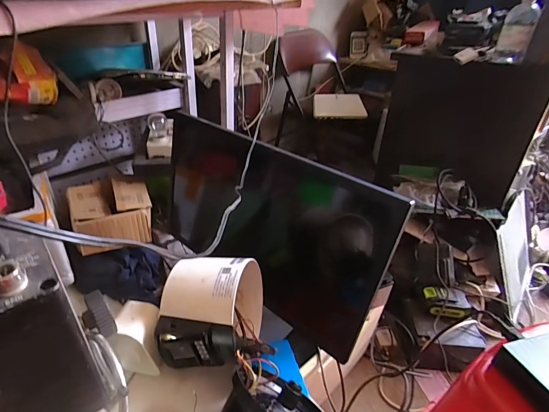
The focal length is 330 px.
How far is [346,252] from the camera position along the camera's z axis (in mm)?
706

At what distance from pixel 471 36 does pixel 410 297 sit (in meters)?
0.861

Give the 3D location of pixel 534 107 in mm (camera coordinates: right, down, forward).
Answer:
(740, -282, 1024)

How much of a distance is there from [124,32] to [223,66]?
499 mm

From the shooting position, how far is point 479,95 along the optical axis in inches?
46.02

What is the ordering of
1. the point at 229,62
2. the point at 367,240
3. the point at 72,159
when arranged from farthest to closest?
the point at 72,159, the point at 229,62, the point at 367,240

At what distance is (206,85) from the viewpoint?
3.709 ft

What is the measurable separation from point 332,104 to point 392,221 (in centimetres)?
83.3

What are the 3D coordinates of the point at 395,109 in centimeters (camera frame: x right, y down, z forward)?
(43.5, -35.0, 125.4)

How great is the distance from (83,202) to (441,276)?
1.031 m

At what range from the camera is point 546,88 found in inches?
38.61

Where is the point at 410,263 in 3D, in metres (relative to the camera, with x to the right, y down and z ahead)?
(0.428, 0.184, 1.096)

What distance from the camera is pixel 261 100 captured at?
1.342m

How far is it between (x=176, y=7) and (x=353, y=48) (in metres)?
1.775

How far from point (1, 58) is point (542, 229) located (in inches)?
77.28

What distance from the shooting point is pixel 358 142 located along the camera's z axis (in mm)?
2078

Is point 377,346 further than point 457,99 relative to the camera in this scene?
No

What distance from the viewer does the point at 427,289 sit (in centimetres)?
99.5

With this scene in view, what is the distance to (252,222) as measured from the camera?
1.228 meters

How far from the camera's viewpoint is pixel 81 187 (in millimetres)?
944

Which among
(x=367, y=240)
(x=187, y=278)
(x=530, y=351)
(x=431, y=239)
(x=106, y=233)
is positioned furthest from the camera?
(x=431, y=239)

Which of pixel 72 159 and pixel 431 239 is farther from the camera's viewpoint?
pixel 72 159

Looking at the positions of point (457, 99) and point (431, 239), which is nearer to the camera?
point (431, 239)
